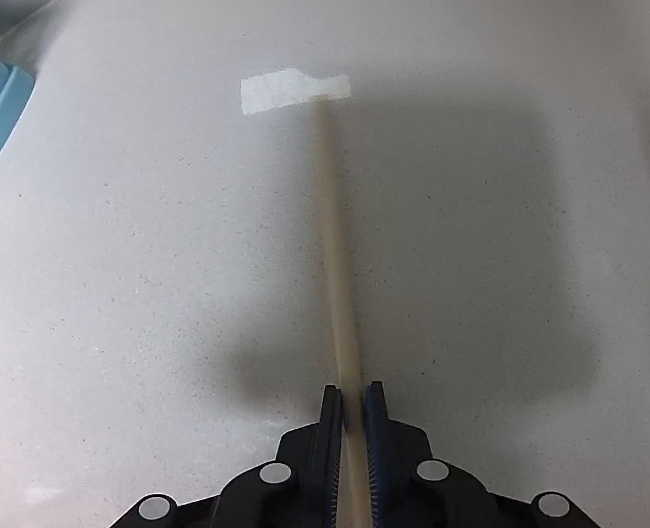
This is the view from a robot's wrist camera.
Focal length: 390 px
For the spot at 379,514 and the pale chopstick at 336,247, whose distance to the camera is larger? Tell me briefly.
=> The pale chopstick at 336,247, it's more distant.
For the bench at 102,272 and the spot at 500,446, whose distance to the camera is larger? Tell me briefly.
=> The bench at 102,272, it's more distant.
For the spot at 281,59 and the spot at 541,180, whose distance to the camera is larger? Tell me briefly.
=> The spot at 281,59, it's more distant.
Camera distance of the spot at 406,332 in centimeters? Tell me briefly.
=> It's 12.8 cm away.
